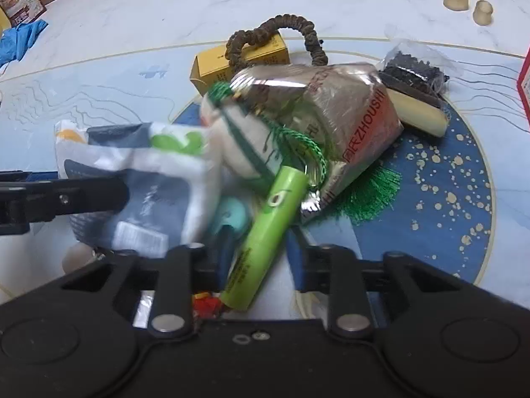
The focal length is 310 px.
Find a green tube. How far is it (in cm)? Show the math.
Location: (269, 234)
Endpoints: (230, 308), (299, 170)
Apparent span = √((299 − 230)² + (308 − 170)²) = 154 px
True span ≈ 7.6 cm
Distance from the camera = focal length × true span / apparent span = 310 × 7.6 / 154 = 15.3 cm
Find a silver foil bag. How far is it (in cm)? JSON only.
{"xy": [336, 120], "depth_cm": 16.2}
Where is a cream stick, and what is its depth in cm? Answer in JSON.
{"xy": [420, 114], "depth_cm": 18.1}
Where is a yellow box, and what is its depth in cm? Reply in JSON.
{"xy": [223, 67], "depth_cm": 22.7}
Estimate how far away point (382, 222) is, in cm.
17.3
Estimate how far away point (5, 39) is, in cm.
45.4
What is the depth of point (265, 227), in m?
0.141
